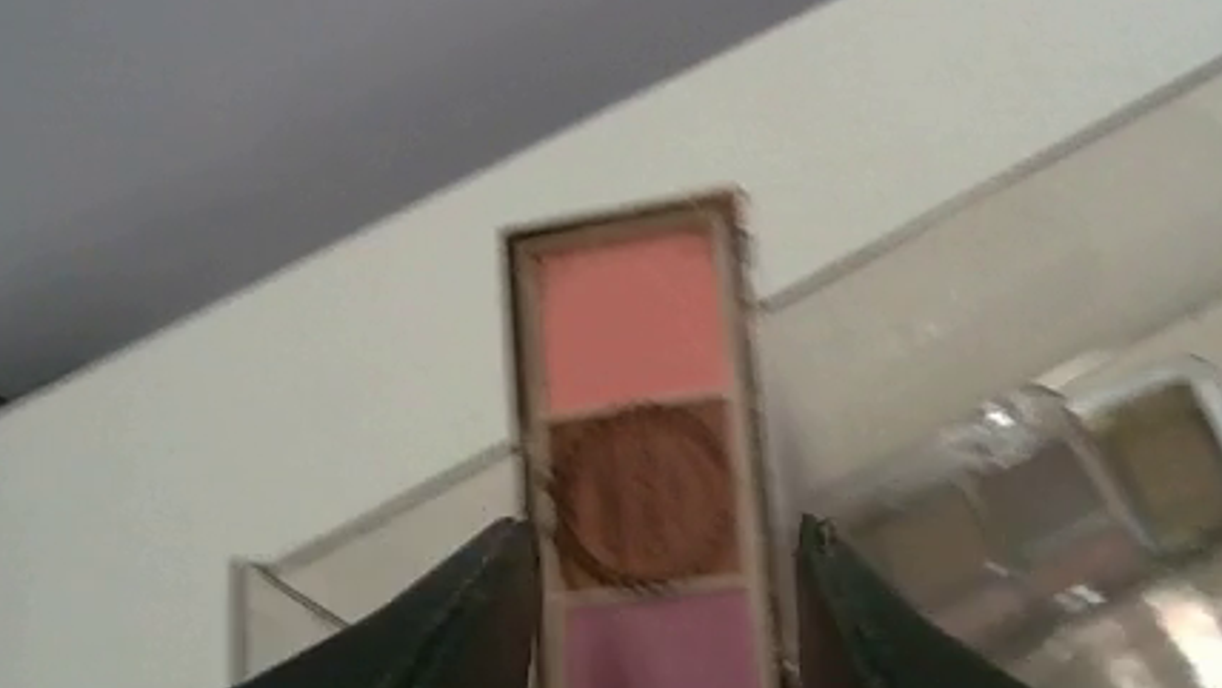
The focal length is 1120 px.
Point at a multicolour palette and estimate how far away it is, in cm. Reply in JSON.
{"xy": [632, 301], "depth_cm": 20.2}
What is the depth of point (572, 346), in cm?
20.3
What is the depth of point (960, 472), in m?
0.21
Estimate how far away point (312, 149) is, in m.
0.41
